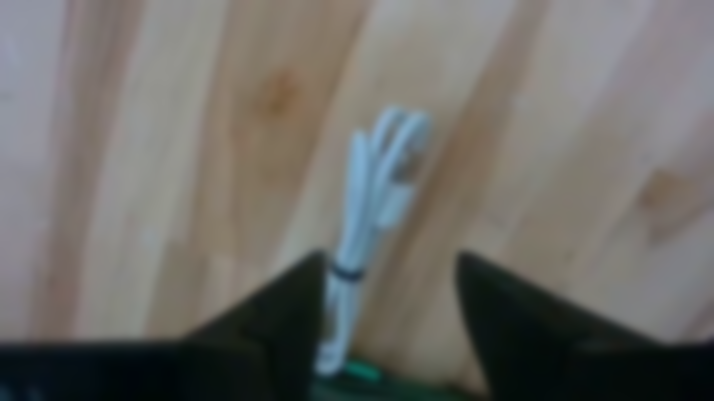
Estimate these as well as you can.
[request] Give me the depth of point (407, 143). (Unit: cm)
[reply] Approx. 12.2cm.
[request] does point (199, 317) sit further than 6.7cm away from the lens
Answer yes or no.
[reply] Yes.
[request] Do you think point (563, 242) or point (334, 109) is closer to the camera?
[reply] Point (334, 109).
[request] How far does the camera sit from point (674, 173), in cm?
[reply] Approx. 14.8cm.
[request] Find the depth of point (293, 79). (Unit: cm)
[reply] Approx. 11.9cm.
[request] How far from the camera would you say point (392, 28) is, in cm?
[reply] Approx. 11.6cm.
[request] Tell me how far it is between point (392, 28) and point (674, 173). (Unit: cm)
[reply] Approx. 13.1cm.
